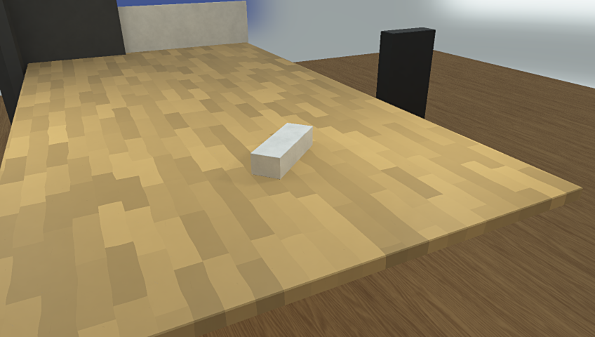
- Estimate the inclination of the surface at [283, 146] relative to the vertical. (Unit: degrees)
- about 90°
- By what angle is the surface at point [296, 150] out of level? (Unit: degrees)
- about 90°
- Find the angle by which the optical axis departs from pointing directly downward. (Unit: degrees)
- about 64°
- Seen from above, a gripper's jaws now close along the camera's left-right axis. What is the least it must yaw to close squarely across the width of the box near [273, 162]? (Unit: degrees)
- about 22°
